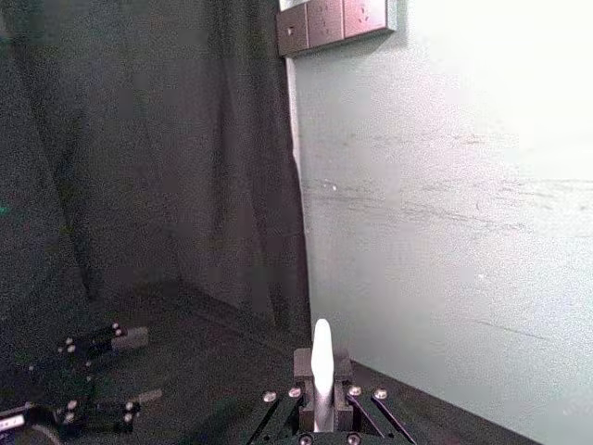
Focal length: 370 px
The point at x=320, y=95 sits 796 mm from the camera.
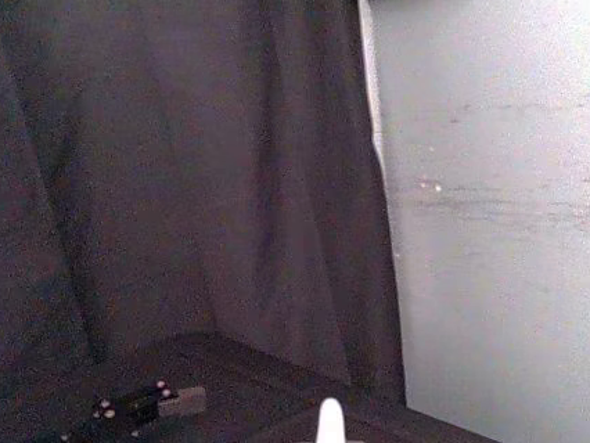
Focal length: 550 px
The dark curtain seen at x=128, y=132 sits 756 mm from the camera.
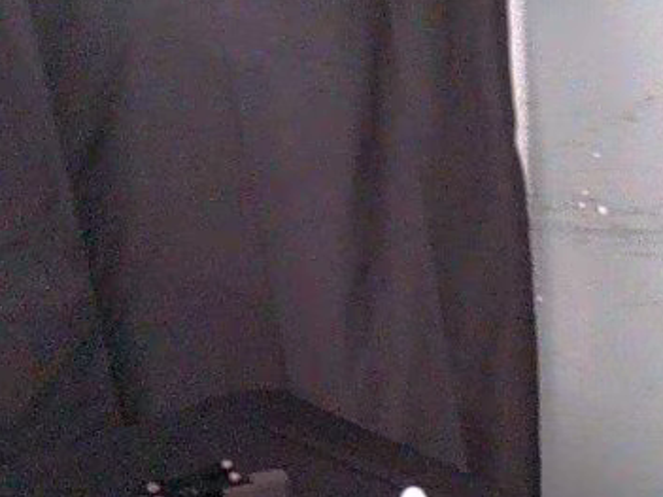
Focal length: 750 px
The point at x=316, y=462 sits 669 mm from the camera.
